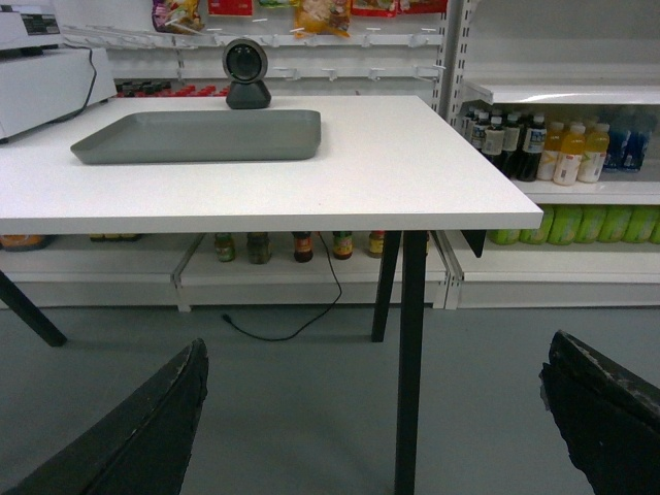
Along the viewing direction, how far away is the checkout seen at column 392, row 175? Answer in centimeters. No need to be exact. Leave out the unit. 55
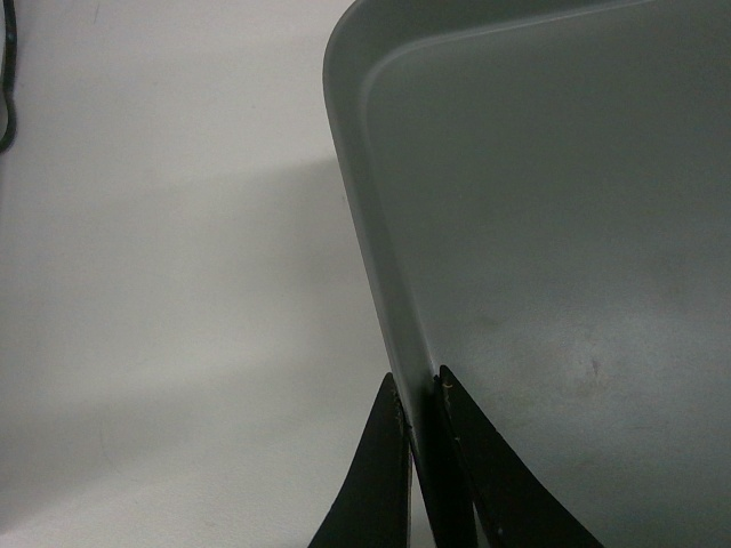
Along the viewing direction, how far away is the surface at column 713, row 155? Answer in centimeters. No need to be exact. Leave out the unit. 12
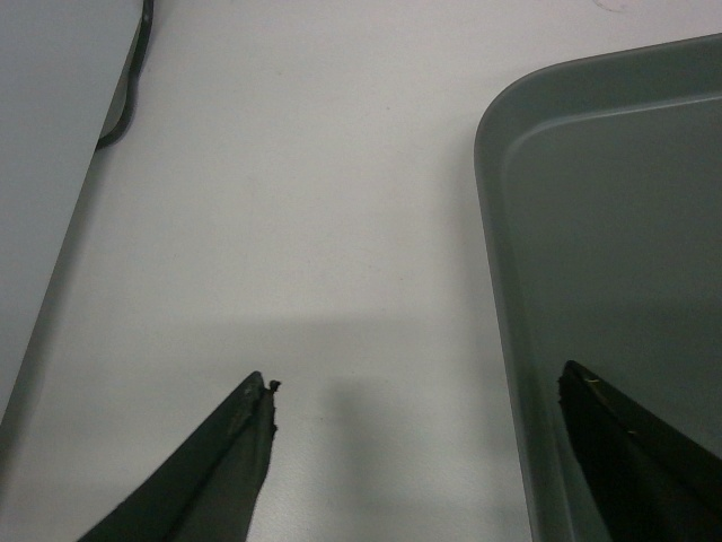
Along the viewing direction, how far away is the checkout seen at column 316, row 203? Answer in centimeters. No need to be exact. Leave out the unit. 16
